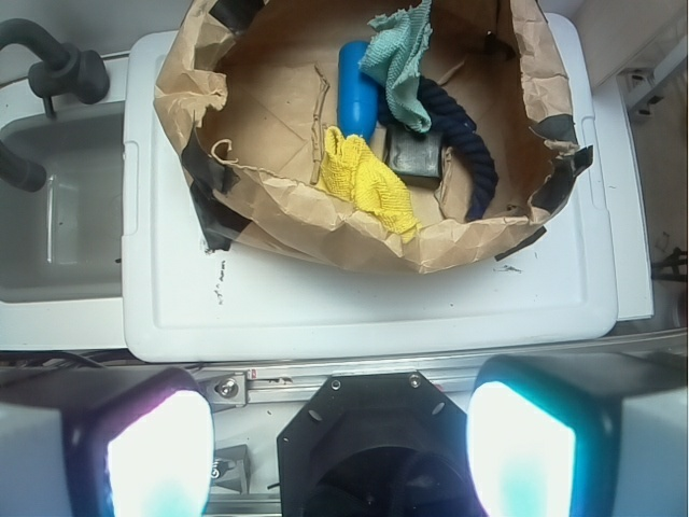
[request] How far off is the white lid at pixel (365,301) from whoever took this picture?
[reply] 28.5 centimeters
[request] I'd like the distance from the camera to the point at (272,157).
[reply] 29.4 centimeters
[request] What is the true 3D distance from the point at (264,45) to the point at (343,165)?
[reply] 14.7 centimeters
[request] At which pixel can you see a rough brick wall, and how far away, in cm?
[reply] Not in the image
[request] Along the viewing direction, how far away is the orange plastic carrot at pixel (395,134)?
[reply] No orange plastic carrot in view
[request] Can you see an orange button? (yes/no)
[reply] No
